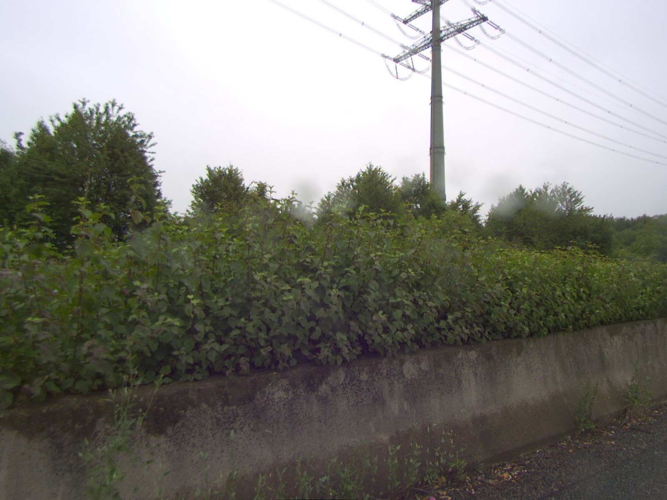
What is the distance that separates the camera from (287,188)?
269 centimetres

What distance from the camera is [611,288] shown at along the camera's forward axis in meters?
4.55

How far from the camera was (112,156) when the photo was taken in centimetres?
2554

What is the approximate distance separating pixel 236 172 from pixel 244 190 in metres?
1.74

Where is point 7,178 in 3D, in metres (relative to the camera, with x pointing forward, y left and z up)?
(22.82, 18.60, 3.92)

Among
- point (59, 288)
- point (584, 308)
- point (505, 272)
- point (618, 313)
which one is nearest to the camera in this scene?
point (59, 288)

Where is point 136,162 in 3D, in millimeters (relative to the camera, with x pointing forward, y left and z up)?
(24194, 11753, 5044)

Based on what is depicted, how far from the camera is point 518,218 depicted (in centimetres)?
4394

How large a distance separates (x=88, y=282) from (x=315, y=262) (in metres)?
1.33

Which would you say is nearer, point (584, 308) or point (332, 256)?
point (332, 256)

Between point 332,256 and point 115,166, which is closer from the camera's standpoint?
point 332,256

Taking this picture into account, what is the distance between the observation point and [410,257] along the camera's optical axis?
119 inches

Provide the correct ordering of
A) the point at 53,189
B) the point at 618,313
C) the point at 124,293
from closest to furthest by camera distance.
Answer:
1. the point at 124,293
2. the point at 618,313
3. the point at 53,189

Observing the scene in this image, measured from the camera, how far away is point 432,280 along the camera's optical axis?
3235 millimetres

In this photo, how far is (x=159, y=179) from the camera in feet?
96.6

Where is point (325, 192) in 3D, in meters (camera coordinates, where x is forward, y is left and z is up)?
(37.64, 0.73, 5.09)

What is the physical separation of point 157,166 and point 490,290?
1162 inches

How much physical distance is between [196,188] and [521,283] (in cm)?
3079

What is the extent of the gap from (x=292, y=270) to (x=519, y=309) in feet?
6.60

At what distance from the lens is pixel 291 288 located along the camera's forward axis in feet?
8.43

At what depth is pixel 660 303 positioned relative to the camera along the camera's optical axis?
4.97 metres

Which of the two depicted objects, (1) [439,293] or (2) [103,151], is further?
(2) [103,151]

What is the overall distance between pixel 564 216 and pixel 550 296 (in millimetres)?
43251
